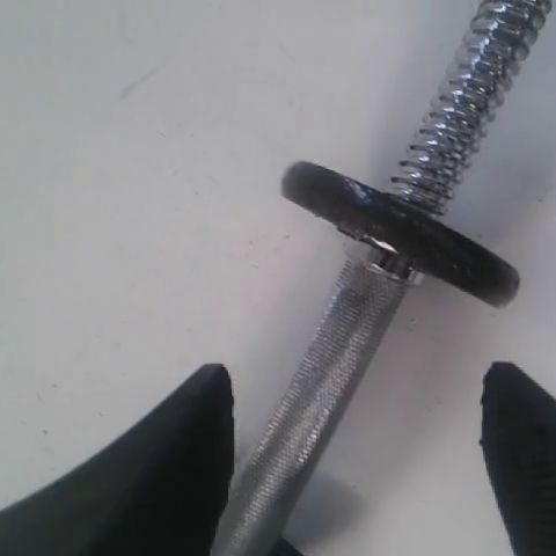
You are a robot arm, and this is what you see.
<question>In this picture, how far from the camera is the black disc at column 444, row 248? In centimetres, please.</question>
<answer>It's roughly 16 centimetres from the lens.</answer>
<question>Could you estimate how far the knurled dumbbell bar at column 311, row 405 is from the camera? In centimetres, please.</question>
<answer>I'd say 19 centimetres.</answer>
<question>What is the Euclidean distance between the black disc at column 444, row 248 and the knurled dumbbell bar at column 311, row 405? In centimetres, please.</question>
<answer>approx 7 centimetres</answer>
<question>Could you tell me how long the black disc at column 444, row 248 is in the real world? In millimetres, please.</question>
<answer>close to 82 millimetres</answer>
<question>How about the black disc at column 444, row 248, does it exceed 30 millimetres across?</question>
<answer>No.</answer>
